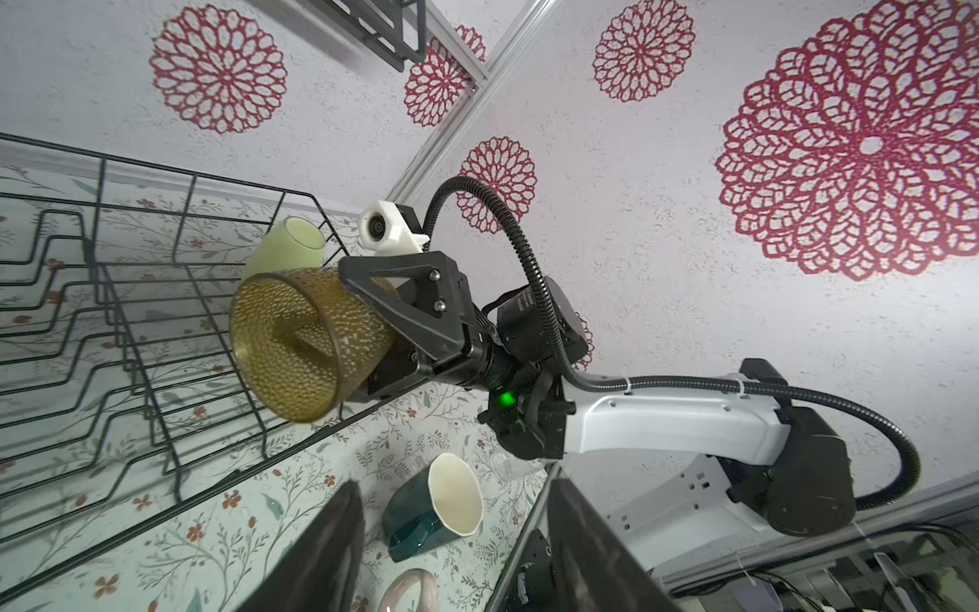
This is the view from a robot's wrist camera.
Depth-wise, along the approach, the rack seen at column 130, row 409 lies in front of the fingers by 193 millimeters.
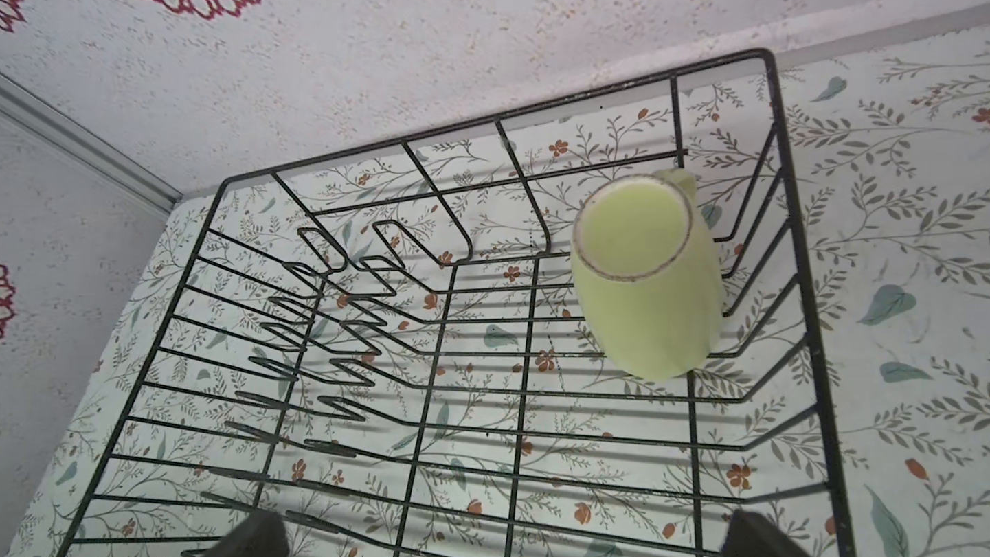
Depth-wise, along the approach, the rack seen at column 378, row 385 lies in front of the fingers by 258 millimeters.
